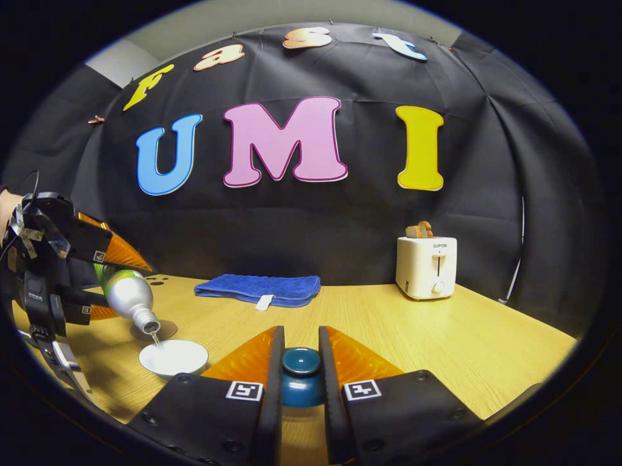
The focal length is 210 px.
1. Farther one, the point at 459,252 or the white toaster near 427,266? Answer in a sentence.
Measured from the camera, the farther of the point at 459,252 and the white toaster near 427,266 is the point at 459,252.
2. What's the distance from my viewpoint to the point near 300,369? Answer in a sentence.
The point near 300,369 appears at a camera distance of 93 mm.
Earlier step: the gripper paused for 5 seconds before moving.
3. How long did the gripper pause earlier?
5 seconds
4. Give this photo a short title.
Robot grippers at a table
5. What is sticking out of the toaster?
A slice of what looks like bread is in the top of the toaster.
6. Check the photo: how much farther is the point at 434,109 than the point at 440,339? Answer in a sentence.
Along the optical axis, the point at 434,109 is offset behind the point at 440,339 by 231 mm.
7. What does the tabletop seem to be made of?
Light-coloured wood
